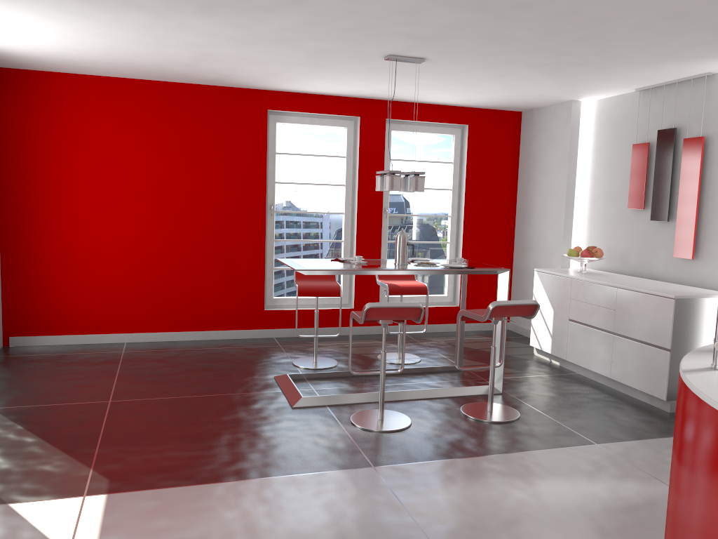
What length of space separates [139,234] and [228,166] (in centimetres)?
112

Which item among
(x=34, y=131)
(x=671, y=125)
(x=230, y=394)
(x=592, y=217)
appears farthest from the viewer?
(x=592, y=217)

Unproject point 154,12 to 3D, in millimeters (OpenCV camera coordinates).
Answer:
(-1258, -1582, 3827)

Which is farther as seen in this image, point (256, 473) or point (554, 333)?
point (554, 333)

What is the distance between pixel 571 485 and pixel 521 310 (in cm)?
127

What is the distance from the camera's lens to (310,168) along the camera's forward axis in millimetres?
6766

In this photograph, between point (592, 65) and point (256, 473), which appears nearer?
point (256, 473)

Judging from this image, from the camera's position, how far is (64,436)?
12.5 feet

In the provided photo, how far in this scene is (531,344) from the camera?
6278mm

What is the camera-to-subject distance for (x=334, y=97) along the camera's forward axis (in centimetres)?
663

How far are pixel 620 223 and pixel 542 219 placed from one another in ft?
3.34

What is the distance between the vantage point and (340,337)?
22.3ft

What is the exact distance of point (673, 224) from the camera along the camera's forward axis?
17.7 ft

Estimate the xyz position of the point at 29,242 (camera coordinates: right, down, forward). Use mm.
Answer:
(-3139, -257, 5917)

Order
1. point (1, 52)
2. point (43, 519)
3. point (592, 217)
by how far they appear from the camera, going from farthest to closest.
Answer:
point (592, 217)
point (1, 52)
point (43, 519)

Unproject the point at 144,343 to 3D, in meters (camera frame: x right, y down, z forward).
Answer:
(-2.16, 0.74, 6.25)

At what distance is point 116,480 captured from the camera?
3.24 meters

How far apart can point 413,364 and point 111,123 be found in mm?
3707

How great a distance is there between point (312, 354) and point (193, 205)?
1938mm

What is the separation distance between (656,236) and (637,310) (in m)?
1.06

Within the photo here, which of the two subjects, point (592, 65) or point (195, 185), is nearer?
point (592, 65)

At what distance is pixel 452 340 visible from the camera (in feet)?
22.5

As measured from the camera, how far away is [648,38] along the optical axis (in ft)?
13.3
